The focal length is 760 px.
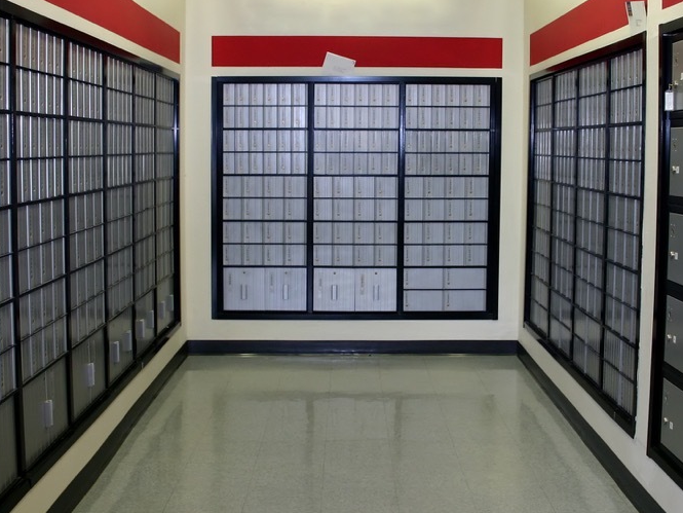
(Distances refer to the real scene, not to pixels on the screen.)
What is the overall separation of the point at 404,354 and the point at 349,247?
99cm

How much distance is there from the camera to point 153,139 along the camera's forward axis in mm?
5080

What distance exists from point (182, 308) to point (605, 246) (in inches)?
134

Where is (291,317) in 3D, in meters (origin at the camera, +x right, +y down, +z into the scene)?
(-0.41, 0.49, 6.23)

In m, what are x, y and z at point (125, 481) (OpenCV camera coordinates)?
(-1.07, 1.11, 3.89)

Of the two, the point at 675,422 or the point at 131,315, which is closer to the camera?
the point at 675,422

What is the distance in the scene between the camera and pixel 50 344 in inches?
133

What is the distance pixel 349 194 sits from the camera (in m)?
6.09

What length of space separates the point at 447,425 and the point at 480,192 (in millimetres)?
2156

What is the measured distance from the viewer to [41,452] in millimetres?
3348

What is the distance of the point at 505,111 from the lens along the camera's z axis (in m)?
5.95

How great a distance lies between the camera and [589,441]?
425cm

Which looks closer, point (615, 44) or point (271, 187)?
point (615, 44)

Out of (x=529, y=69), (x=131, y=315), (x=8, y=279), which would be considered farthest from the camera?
(x=529, y=69)

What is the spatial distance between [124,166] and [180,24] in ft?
5.94

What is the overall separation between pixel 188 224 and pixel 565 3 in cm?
329

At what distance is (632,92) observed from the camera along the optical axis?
3660 mm

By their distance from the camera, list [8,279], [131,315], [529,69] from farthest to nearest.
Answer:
1. [529,69]
2. [131,315]
3. [8,279]

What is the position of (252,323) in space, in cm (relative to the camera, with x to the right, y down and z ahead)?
(-72, 53, 623)

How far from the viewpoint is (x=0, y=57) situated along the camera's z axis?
2820mm

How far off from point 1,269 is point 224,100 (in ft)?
11.2

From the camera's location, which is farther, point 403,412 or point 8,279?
point 403,412

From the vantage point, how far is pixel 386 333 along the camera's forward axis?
6245 mm
